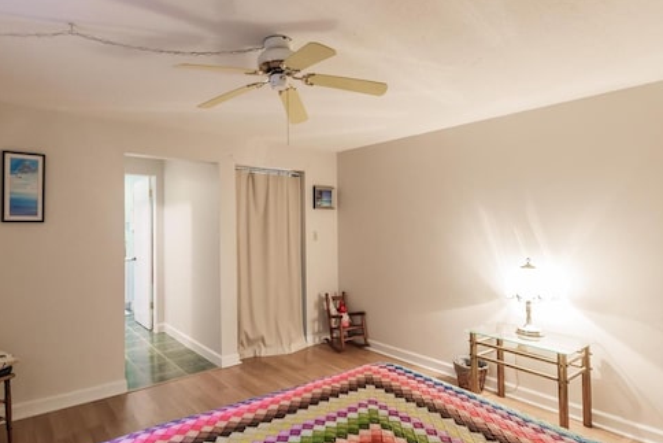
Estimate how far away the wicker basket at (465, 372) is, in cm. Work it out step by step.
Opposite edges: (453, 367), (488, 367)
Physical size ≈ 30.1 cm
Apparent size = 488 − 453 = 35 px
Focal length ≈ 390 px
Distance from the camera = focal length × physical size ÷ apparent size = 390 × 30.1 ÷ 35 = 335.4 cm
